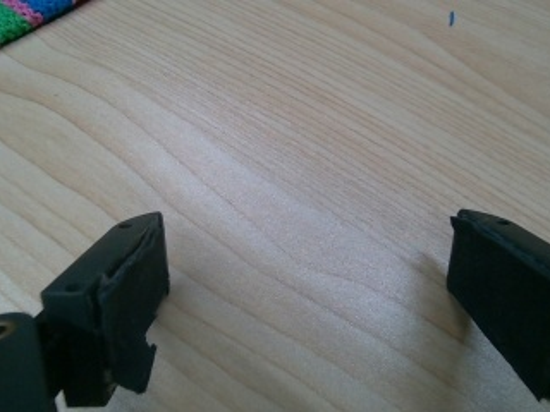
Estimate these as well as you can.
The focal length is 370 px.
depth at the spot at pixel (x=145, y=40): 15.4 centimeters
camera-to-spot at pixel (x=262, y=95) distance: 14.0 centimeters
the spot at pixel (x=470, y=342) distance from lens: 9.8 centimeters
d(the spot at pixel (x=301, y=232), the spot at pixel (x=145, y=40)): 10.7 centimeters
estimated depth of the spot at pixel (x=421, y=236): 11.3 centimeters
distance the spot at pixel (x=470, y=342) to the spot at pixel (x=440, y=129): 7.3 centimeters
